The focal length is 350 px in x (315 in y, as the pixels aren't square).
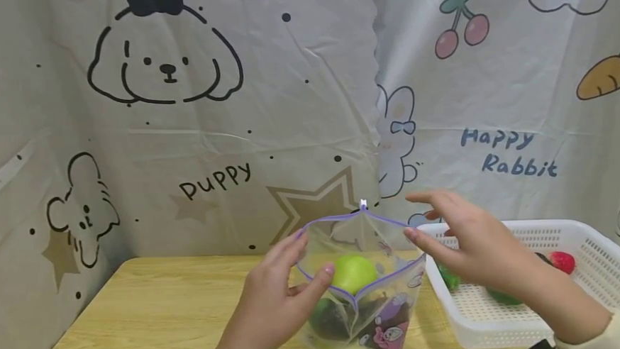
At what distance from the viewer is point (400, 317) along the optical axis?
0.441 m

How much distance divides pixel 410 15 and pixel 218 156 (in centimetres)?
41.9

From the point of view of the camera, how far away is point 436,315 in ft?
1.867

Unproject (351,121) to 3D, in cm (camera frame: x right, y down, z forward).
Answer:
(7.4, -10.3, 62.9)

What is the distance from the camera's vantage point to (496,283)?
0.303 meters

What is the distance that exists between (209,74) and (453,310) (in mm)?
550

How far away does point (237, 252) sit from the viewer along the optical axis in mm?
755

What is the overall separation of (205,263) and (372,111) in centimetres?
47.3

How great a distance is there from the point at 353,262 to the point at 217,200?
32.5cm

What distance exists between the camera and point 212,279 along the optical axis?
0.673 meters

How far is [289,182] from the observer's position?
0.674m

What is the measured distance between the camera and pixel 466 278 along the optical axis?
1.062ft

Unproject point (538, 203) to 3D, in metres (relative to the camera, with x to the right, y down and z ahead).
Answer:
(0.485, 0.067, 0.701)

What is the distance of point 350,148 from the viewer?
2.128ft

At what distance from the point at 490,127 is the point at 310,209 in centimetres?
45.1

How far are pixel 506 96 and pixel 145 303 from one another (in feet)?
2.572

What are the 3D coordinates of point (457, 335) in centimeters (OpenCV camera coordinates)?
(23.2, 28.1, 51.8)

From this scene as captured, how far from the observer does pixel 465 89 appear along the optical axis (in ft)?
2.130
